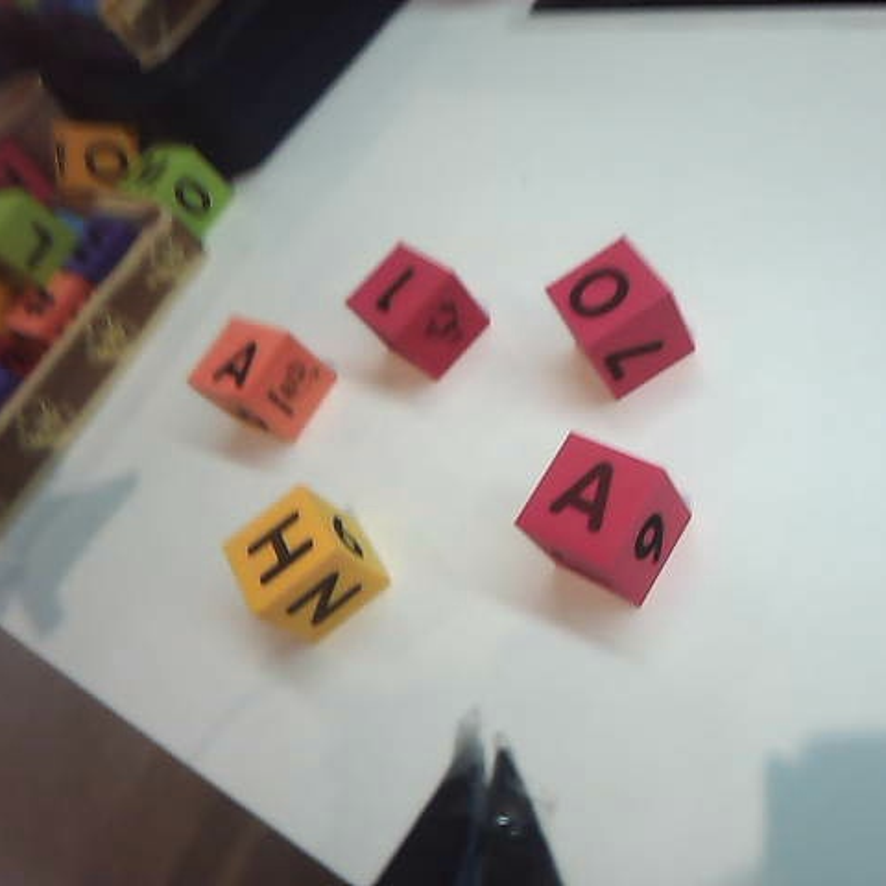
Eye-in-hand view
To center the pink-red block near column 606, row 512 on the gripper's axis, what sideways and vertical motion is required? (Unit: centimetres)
The gripper should go 2.1 centimetres to the right and 12.7 centimetres down.
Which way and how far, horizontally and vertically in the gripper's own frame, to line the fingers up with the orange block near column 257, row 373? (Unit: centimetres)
The in-plane displacement from the gripper axis to the orange block near column 257, row 373 amounts to 17.3 centimetres to the left and 13.4 centimetres down.
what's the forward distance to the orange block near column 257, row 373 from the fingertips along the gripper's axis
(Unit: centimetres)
Around 35.9 centimetres to go.
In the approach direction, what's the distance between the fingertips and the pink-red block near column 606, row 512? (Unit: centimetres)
22.1 centimetres ahead.
